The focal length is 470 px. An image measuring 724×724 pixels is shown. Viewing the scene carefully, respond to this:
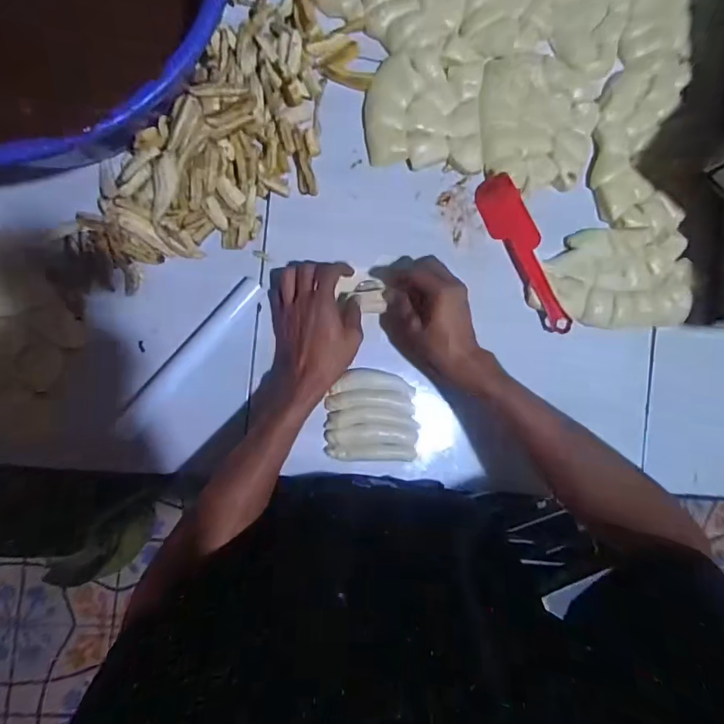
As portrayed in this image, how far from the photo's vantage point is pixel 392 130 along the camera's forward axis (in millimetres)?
547

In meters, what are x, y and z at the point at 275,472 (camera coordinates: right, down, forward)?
(-0.084, 0.108, 0.458)

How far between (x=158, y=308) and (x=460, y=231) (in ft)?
1.18

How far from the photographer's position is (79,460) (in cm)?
51.8

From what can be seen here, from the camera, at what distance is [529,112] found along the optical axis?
55.9 cm

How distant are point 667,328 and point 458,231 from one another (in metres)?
0.30

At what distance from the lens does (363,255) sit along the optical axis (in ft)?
1.82

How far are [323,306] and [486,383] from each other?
18.2cm

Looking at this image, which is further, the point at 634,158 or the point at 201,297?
the point at 634,158

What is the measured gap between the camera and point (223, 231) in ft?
1.71

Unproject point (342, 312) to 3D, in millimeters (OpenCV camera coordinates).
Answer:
(-21, -54, 512)

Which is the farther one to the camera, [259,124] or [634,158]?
[634,158]

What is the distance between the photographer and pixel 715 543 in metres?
1.70

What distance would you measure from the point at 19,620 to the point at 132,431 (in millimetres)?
1306

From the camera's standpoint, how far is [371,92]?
543 mm

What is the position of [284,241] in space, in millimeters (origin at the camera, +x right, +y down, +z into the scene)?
(-89, -138, 543)

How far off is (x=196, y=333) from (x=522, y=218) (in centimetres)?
40.1

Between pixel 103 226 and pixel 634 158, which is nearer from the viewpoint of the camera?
pixel 103 226

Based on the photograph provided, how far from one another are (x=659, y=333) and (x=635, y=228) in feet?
0.45

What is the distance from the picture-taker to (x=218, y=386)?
53.3 centimetres

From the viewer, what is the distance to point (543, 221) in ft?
1.92
